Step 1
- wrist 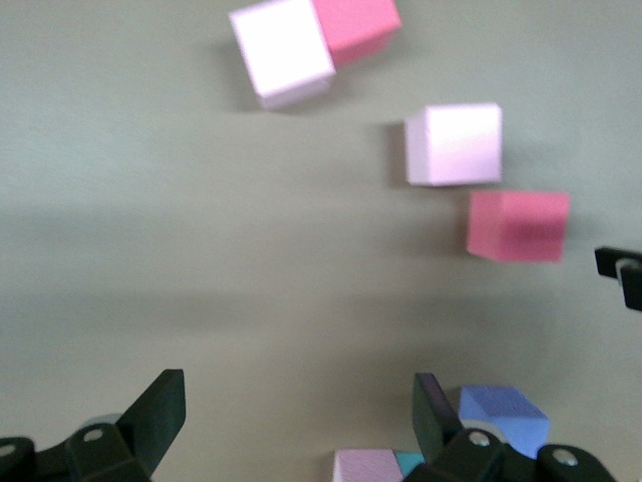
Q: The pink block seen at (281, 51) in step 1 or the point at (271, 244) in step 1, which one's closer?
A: The pink block seen at (281, 51) in step 1
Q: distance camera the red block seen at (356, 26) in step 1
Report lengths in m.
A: About 0.297m
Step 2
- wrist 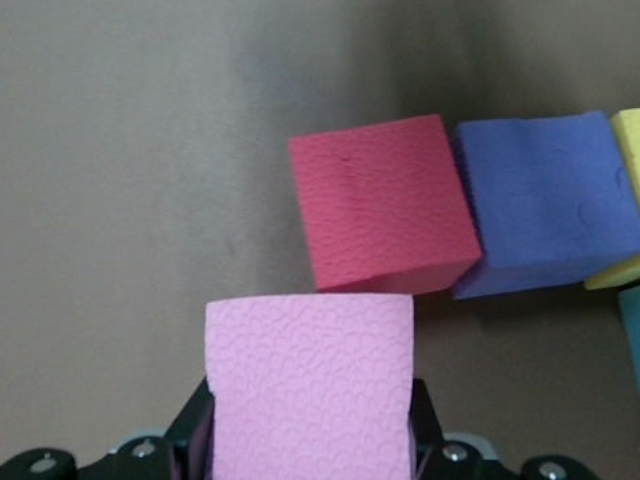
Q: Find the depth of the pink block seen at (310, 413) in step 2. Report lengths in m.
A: About 0.136m
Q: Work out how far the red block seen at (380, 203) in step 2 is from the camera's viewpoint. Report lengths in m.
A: About 0.189m
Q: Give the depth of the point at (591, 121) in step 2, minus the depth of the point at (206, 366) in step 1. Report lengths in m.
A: -0.186m
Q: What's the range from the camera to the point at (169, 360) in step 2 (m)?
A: About 0.233m
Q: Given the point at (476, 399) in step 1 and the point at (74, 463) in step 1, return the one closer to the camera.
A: The point at (74, 463) in step 1
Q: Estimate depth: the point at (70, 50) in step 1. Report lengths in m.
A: About 0.335m
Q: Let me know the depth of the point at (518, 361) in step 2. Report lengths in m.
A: About 0.229m
